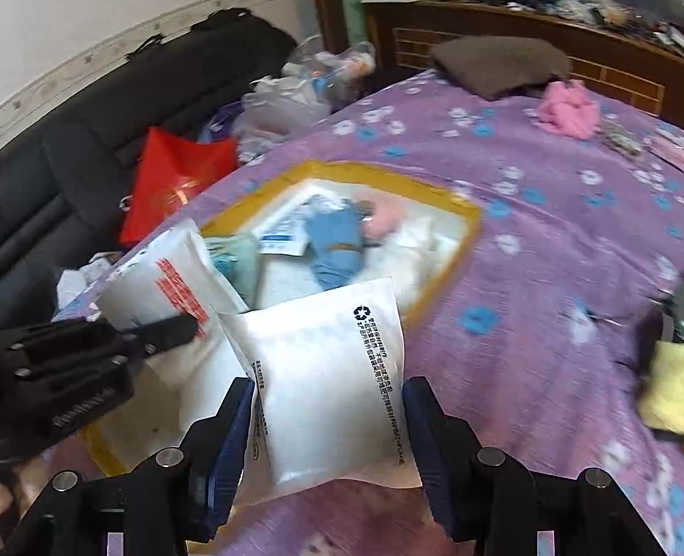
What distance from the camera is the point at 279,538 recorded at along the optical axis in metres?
0.163

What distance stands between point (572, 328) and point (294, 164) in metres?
0.305

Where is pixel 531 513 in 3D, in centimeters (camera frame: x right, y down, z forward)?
(3.5, 4.2, 5.2)

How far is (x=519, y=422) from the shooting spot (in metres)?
0.192

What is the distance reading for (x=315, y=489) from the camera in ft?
0.593

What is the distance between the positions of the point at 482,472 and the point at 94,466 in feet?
0.789

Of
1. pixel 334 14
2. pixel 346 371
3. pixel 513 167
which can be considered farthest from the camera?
pixel 334 14

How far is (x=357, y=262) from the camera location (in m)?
0.268

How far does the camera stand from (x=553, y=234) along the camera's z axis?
11.33 inches

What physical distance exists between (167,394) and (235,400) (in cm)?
14.1

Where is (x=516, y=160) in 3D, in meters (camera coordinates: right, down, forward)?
(0.191, -0.128, 0.364)

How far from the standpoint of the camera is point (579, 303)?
23.8 centimetres

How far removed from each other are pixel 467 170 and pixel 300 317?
29.7 centimetres

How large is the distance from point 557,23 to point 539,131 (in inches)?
27.15

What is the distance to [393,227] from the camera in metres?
0.308

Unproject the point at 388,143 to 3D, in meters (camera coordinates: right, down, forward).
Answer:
(0.053, -0.151, 0.404)

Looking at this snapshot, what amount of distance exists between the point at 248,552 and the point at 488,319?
0.686ft

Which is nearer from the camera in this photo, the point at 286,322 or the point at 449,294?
the point at 286,322

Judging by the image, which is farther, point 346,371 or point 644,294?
point 644,294

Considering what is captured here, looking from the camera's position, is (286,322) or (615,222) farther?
(615,222)

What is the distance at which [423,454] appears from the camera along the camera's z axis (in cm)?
8.5

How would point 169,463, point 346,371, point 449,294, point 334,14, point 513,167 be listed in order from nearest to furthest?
point 169,463, point 346,371, point 449,294, point 513,167, point 334,14

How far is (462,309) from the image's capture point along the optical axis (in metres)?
0.250
